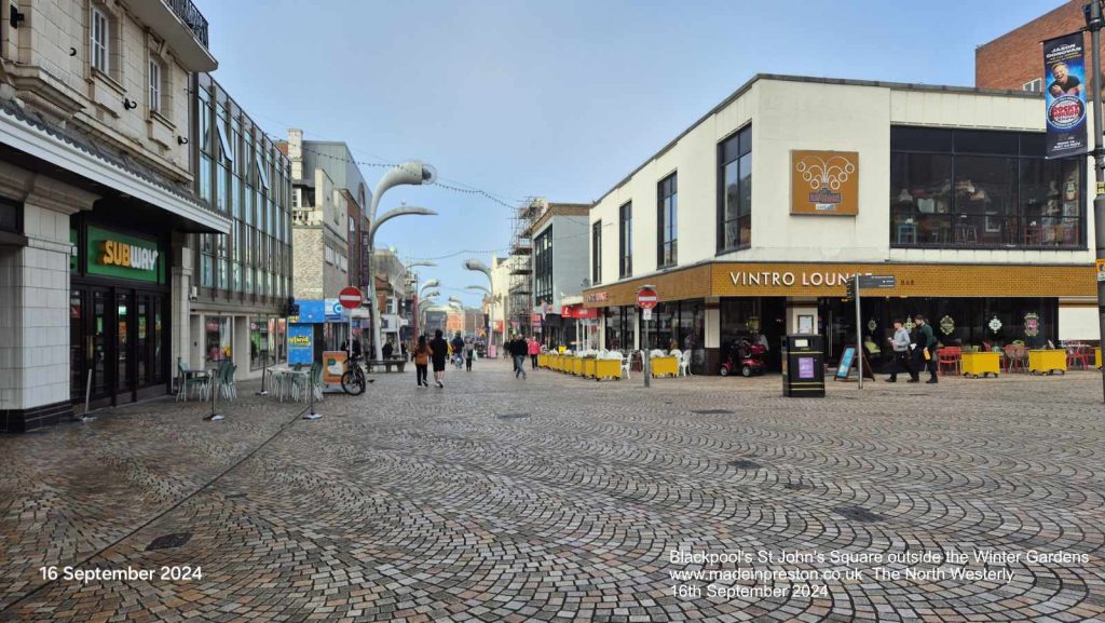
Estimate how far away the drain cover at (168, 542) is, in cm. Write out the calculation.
Opposite edges: (147, 544), (190, 538)
Real span ~ 32.8 cm
Span in pixels = sqrt((190 - 147)**2 + (544 - 538)**2) = 43 px
Focal length ~ 620 px
Distance from the camera = focal length * real span / span in pixels = 620 * 32.8 / 43 = 472.9 cm
